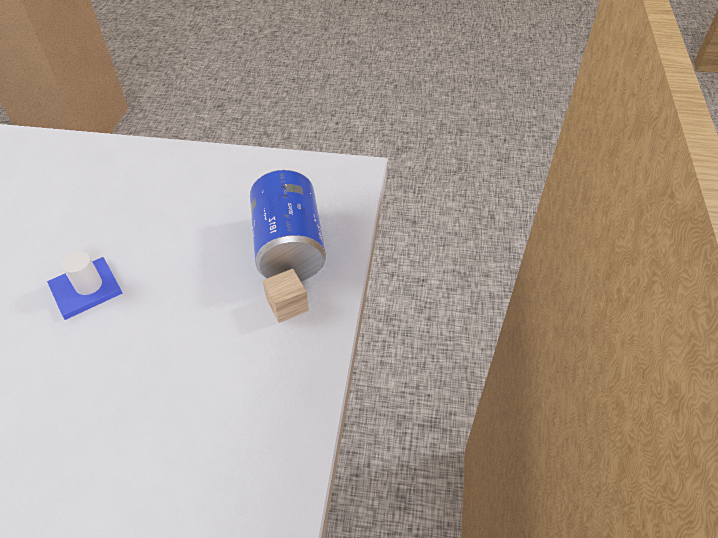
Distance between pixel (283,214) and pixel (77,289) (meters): 0.233 m
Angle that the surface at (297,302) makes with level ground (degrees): 90 degrees
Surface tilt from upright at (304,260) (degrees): 0 degrees
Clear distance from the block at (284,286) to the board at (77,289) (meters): 0.157 m
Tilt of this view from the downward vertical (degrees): 40 degrees
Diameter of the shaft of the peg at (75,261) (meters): 0.028 m
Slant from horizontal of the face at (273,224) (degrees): 20 degrees
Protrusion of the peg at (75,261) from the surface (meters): 0.038 m
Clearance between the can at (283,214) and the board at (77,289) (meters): 0.150 m
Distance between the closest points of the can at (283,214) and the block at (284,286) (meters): 0.004 m
